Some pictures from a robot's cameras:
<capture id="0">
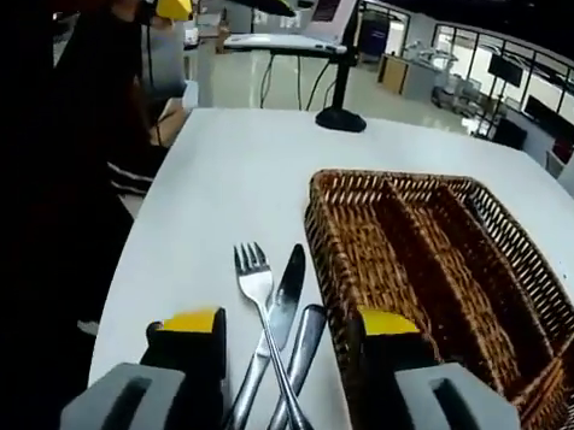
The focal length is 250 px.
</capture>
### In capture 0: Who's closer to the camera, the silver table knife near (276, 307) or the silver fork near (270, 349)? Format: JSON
{"value": "silver fork"}

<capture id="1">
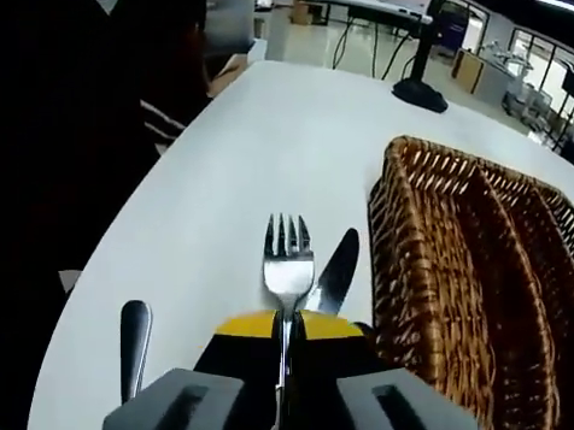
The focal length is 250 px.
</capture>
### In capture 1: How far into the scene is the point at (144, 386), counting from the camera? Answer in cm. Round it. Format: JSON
{"value_cm": 9}

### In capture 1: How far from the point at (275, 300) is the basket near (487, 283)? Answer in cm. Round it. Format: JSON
{"value_cm": 14}

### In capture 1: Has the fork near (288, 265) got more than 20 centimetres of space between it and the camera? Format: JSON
{"value": false}

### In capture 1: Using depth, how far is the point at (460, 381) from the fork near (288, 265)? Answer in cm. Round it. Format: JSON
{"value_cm": 12}

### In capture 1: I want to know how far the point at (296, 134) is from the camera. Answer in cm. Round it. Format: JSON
{"value_cm": 25}

